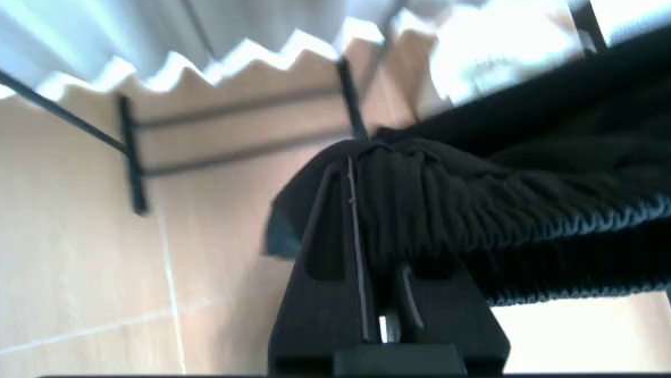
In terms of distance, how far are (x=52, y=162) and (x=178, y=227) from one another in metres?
0.462

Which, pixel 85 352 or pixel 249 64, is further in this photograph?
pixel 249 64

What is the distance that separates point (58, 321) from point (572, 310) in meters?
1.645

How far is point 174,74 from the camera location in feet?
4.214

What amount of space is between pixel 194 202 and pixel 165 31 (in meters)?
0.526

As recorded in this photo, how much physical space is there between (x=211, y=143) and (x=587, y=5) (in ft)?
4.987

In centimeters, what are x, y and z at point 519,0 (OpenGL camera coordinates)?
(68.2, 69.9, -135.1)

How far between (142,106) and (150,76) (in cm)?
10.7

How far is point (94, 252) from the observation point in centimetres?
115.5

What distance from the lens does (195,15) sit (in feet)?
3.202

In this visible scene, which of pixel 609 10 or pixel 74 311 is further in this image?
pixel 609 10

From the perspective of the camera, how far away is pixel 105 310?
112.1cm

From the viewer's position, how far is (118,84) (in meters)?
1.254

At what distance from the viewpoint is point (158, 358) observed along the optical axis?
1.106 m

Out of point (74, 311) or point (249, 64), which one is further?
point (249, 64)

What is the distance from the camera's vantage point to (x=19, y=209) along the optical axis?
45.72 inches

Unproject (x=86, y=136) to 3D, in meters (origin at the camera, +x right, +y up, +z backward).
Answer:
(-0.821, 0.173, -1.222)

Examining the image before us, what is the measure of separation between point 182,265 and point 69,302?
0.337 meters

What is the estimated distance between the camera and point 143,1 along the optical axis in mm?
947

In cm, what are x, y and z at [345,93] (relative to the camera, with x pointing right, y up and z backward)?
(3.7, 34.1, -132.0)

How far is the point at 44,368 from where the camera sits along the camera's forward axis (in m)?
1.070
